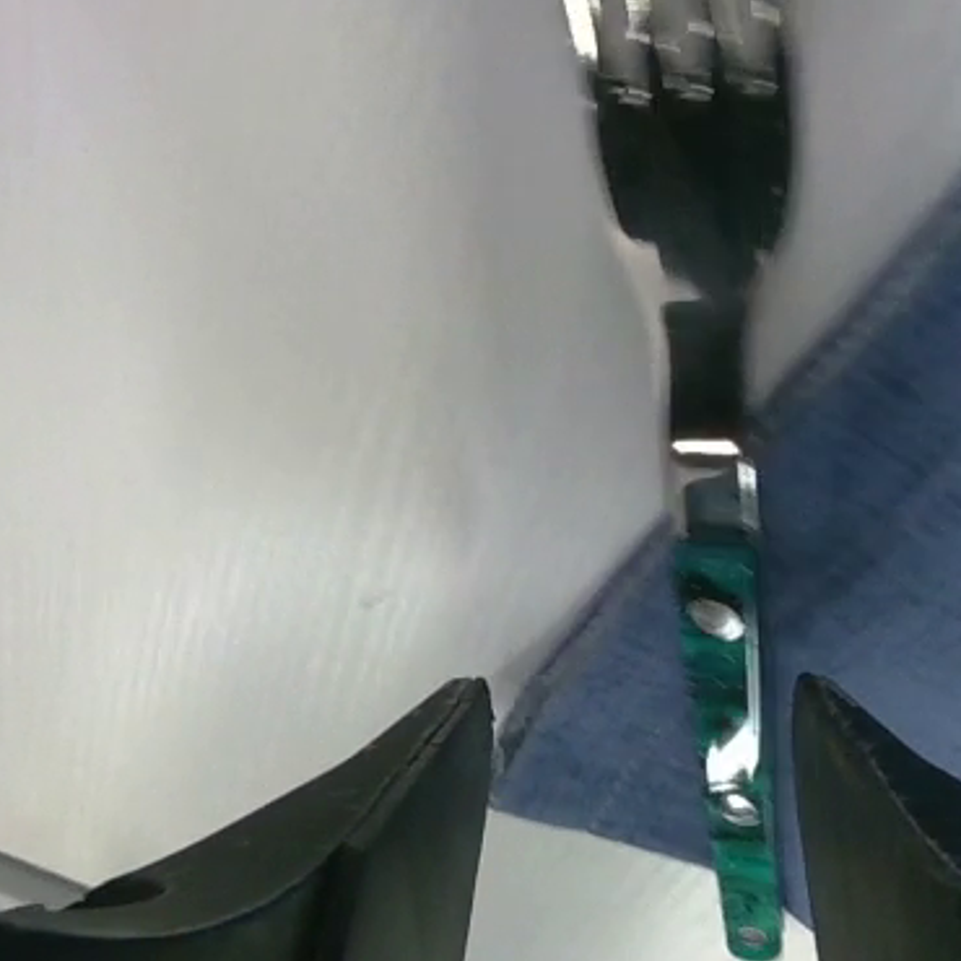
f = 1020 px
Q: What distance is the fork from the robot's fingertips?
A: From the fingertips, the distance to the fork comes to 8.7 centimeters.
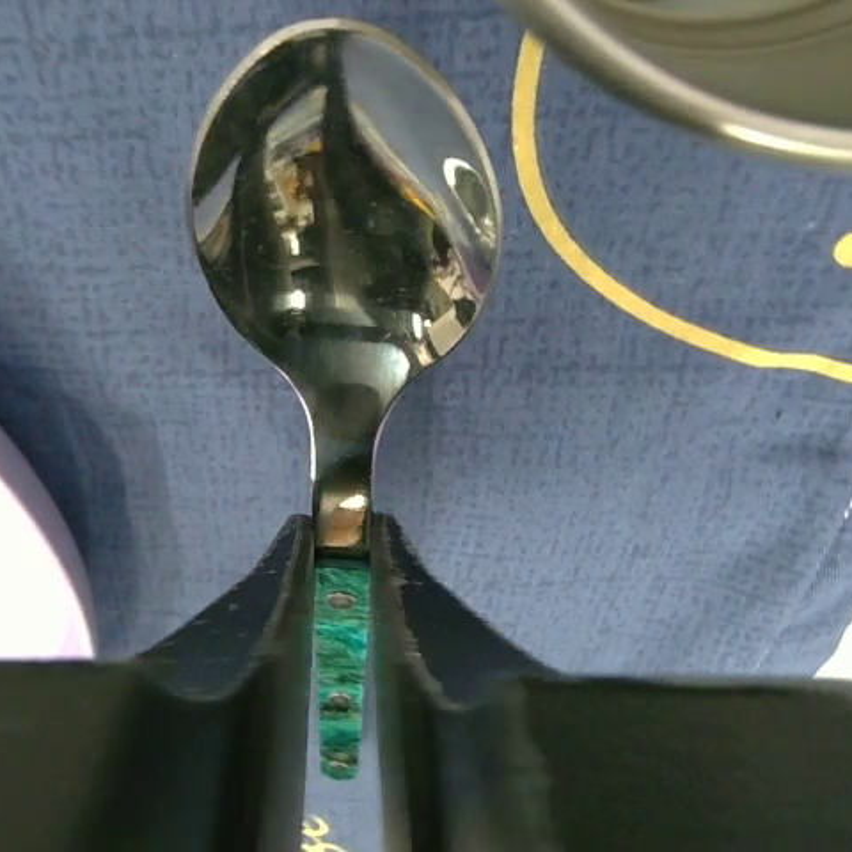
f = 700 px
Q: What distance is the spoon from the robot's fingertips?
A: From the fingertips, the distance to the spoon comes to 7.1 centimeters.
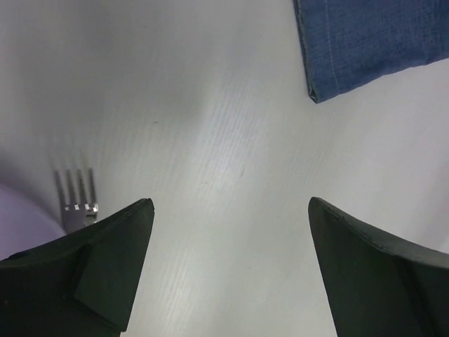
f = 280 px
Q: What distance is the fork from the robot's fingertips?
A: From the fingertips, the distance to the fork comes to 12.5 centimeters.
